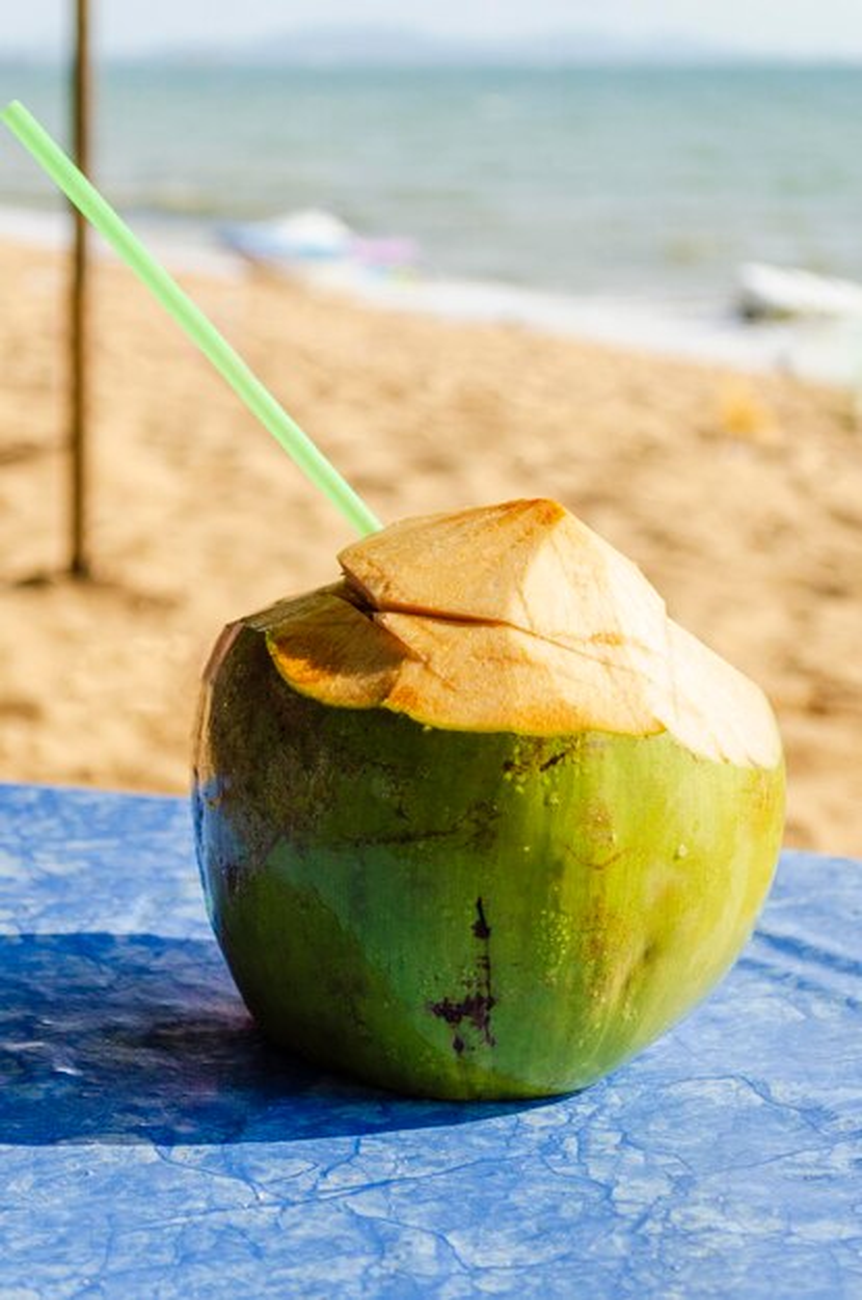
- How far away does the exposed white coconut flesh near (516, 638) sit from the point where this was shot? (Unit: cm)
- 84.1cm.
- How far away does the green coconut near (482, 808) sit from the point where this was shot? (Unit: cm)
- 81.8cm.
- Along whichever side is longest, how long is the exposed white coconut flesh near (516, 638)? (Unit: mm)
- 145mm.
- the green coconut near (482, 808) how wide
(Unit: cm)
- 16.1cm.
